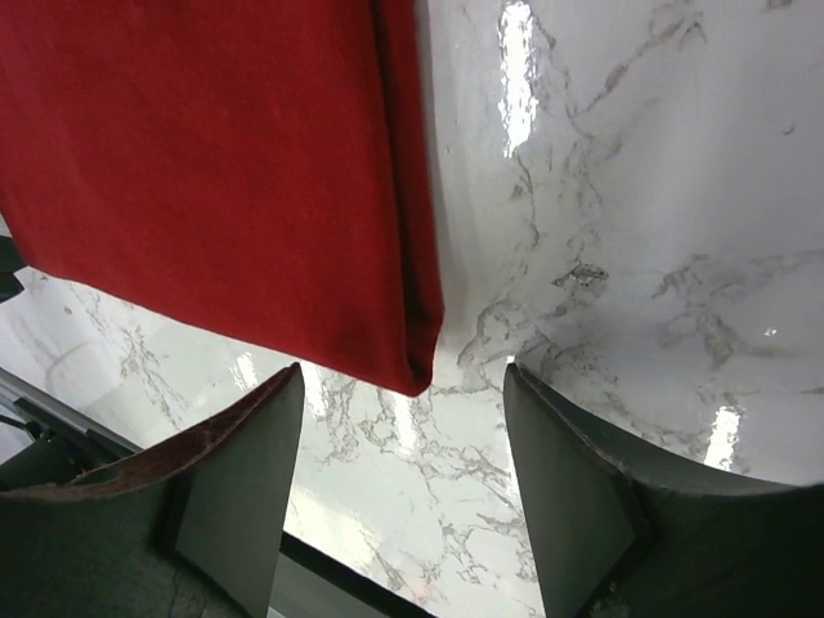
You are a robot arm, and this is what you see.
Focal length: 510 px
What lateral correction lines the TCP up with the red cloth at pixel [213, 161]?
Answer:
Left by 58 millimetres.
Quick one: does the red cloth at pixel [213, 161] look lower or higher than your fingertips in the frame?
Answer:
Higher.
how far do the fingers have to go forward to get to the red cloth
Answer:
Around 54 millimetres.
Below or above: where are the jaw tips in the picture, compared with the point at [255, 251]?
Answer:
Below.
